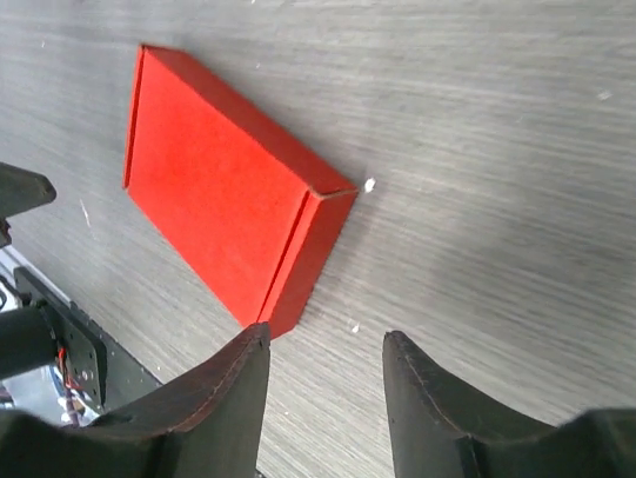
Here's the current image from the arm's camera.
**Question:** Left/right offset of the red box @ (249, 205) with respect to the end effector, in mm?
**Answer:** 32 millimetres to the left.

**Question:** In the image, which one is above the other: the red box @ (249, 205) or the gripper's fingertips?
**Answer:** The red box @ (249, 205).

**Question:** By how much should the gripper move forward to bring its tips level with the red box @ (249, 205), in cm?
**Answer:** 6.2 centimetres.

